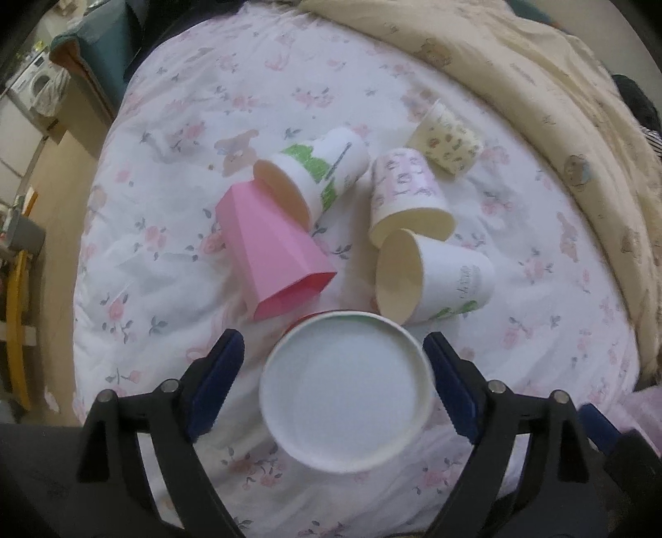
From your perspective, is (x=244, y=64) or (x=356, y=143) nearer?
(x=356, y=143)

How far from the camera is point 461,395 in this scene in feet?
0.226

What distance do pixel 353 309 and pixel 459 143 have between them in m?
0.192

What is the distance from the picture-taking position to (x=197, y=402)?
64mm

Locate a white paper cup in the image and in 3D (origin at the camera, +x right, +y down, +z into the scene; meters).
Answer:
[435,281], at (0.063, 0.010, 0.148)

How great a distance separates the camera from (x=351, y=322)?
82 millimetres

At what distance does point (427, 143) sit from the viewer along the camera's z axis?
0.733ft

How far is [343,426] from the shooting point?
73 mm

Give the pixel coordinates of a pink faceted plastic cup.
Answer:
(271, 248)

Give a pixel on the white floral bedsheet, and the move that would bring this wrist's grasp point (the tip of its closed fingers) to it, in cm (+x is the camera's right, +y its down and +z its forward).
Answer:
[166,265], offset (-15.3, -3.6, 6.9)

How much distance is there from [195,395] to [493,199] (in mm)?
316

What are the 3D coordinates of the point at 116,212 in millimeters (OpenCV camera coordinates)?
(-239, -60, 202)

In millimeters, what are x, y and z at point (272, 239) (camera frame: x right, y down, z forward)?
(-38, -17, 160)

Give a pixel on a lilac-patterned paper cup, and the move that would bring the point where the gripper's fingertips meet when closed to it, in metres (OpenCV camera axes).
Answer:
[408, 192], offset (0.053, -0.086, 0.038)

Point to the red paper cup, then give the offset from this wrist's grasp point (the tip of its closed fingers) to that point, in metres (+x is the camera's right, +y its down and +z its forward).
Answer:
[346, 391], offset (0.005, 0.006, -0.054)

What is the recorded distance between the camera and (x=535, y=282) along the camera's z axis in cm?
21.7

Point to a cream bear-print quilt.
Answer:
[517, 82]

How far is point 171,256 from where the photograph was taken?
0.665ft

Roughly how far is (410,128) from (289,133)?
14.7 centimetres

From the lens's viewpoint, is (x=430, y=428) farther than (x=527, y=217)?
No

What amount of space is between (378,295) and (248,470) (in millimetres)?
188

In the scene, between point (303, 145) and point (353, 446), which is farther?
point (303, 145)

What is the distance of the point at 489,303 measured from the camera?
21.3 cm
